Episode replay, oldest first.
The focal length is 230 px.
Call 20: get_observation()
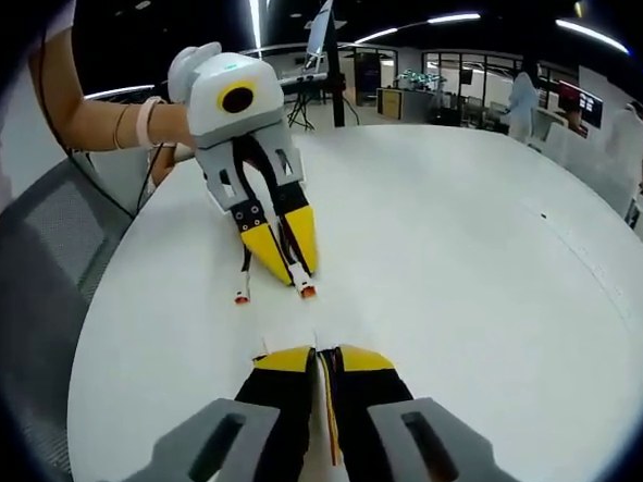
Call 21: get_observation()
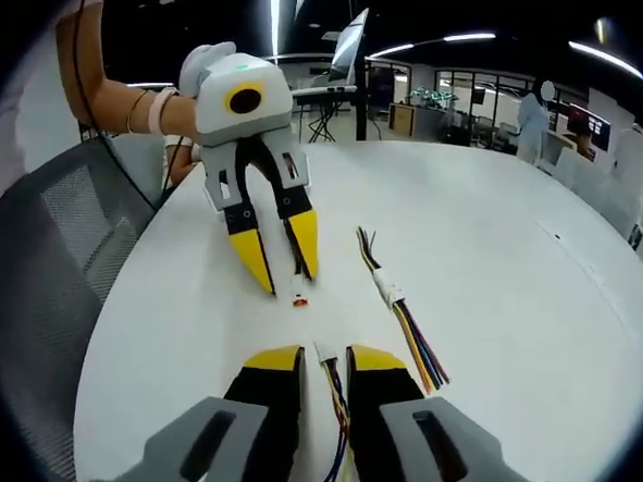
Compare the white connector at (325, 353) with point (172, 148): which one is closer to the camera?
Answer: white connector at (325, 353)
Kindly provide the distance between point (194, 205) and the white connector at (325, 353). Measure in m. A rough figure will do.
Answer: 0.28
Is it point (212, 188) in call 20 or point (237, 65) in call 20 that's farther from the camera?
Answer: point (212, 188) in call 20
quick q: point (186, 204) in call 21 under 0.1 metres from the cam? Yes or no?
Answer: no
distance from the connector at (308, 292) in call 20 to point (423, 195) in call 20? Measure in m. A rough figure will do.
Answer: 0.19
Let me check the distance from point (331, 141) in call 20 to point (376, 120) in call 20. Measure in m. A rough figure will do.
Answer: 4.16
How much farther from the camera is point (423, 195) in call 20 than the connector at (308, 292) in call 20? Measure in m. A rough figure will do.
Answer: 0.10
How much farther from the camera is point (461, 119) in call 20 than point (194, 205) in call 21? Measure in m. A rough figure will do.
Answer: 3.28
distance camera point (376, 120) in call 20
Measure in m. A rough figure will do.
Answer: 3.87
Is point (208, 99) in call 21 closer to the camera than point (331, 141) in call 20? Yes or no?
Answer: yes
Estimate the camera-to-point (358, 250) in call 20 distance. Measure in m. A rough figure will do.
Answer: 0.19
